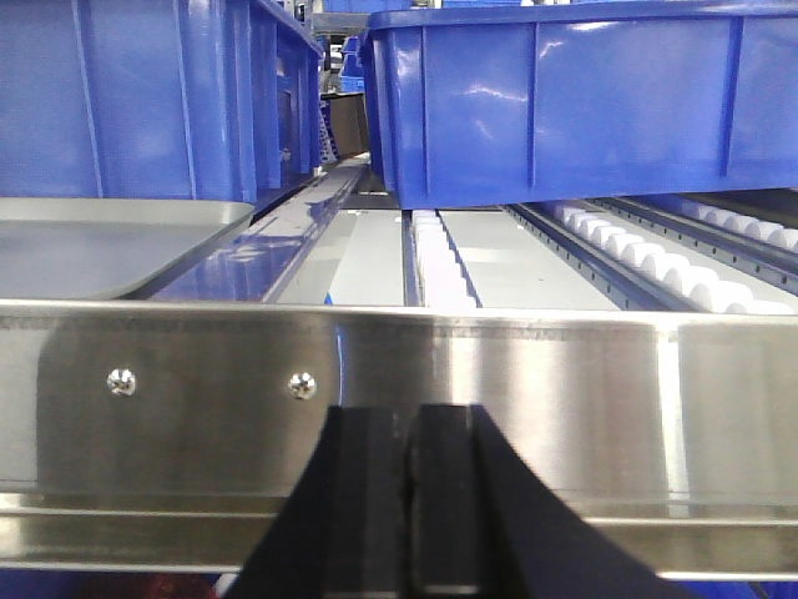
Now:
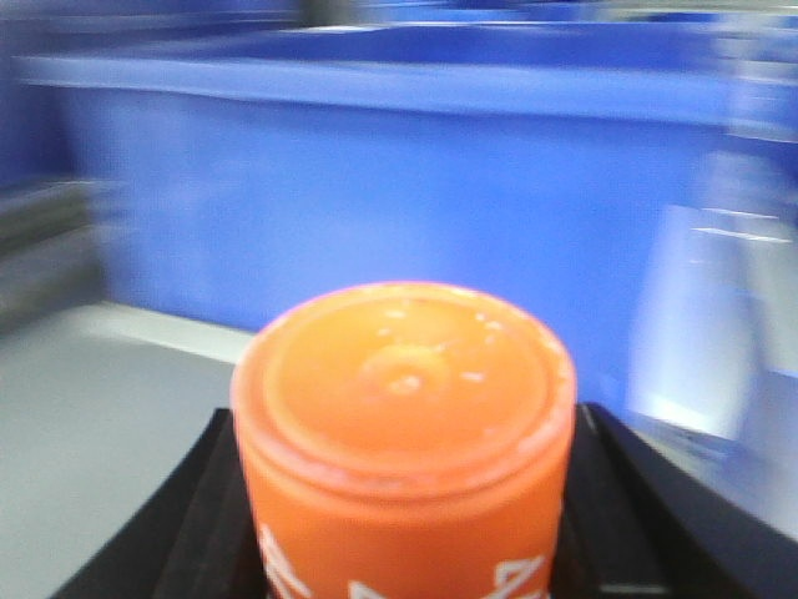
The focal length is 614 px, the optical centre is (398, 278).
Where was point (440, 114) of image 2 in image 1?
out of view
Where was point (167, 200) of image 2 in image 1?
out of view
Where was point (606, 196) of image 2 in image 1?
[193, 40]
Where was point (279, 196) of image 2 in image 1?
out of view
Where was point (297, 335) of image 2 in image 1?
out of view
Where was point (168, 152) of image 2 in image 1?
out of view
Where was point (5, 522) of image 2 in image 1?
out of view
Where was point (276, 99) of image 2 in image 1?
out of view
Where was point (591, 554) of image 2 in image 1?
on the gripper
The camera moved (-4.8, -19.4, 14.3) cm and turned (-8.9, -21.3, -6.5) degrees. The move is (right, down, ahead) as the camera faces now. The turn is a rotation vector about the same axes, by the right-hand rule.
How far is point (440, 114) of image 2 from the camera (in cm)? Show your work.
Match in image 1: out of view, so can't triangulate
Depth ≈ 26.7 cm
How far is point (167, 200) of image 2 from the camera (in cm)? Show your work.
Match in image 1: out of view, so can't triangulate
Depth ≈ 35.1 cm
